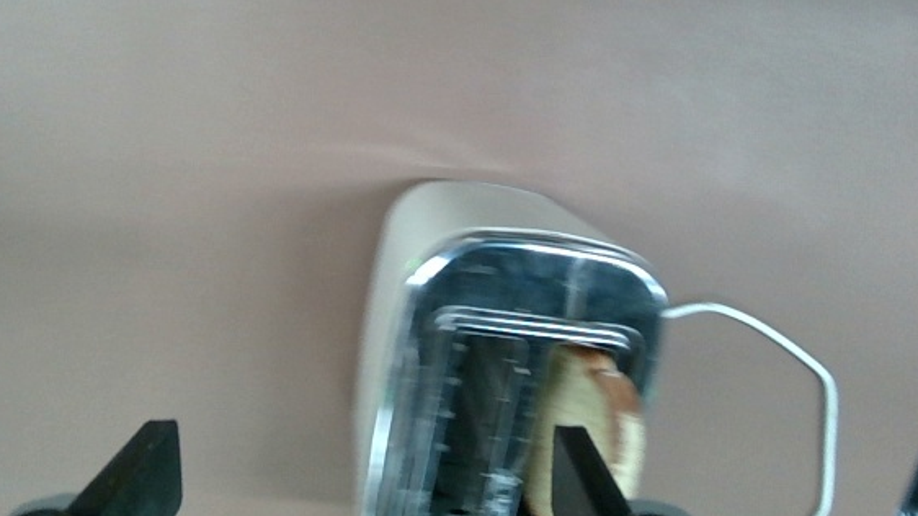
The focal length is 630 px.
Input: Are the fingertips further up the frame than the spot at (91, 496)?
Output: Yes.
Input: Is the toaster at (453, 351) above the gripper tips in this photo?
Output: Yes.
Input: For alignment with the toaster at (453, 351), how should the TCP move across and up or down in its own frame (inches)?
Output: Right: 1.3in / down: 1.5in.
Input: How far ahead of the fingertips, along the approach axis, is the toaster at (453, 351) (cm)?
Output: 17.4cm.
